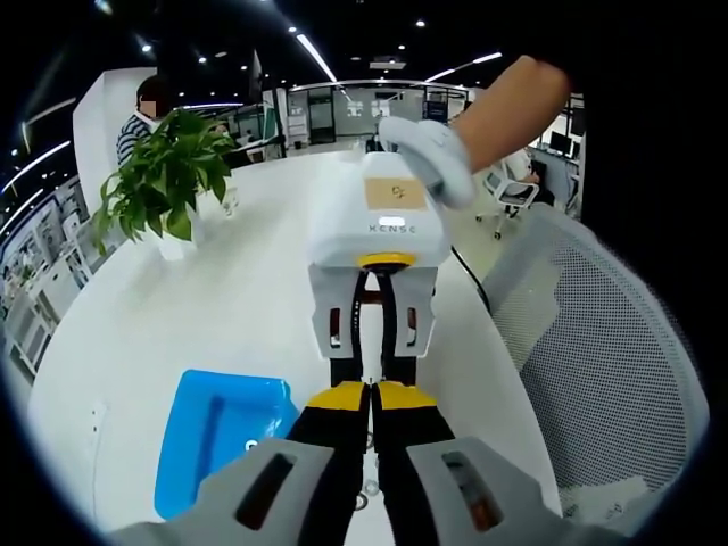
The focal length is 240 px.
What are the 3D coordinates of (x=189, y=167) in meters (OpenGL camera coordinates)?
(-0.354, 0.209, -0.341)

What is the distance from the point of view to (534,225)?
25.6cm

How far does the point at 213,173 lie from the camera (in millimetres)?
382

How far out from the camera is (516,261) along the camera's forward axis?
0.935 ft

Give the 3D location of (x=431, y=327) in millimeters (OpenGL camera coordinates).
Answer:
(43, -36, -158)

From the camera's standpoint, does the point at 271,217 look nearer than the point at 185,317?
No

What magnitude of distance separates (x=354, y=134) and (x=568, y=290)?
638.2 cm

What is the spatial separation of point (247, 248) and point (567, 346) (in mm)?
570

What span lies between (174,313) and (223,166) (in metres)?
0.320

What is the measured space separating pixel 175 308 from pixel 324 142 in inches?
244.45

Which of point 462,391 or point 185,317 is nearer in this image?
point 462,391

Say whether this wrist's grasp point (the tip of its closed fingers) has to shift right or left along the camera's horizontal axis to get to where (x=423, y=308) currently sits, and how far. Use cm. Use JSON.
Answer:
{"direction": "right", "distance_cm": 3.3}

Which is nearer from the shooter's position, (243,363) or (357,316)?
(357,316)

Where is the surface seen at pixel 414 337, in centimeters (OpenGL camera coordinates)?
(3.1, -4.3, -15.6)

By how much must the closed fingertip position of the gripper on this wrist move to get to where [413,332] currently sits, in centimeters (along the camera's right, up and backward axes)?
(2.6, 1.9, -4.1)

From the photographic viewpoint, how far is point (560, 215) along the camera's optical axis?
22.1 centimetres

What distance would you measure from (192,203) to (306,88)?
6.212 meters

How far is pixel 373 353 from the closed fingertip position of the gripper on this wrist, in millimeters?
150

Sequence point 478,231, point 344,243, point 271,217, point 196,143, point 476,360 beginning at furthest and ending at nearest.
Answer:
point 478,231 → point 271,217 → point 196,143 → point 476,360 → point 344,243

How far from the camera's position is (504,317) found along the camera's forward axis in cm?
30.1

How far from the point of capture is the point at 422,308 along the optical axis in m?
0.158

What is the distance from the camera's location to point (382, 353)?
16.1cm

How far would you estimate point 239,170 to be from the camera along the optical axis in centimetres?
130.8

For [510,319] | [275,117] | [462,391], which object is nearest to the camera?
[462,391]

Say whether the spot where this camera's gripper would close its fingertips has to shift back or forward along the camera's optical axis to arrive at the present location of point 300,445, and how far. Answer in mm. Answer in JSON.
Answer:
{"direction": "back", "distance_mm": 61}

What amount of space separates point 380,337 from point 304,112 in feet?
21.155

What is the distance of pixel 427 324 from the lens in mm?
157
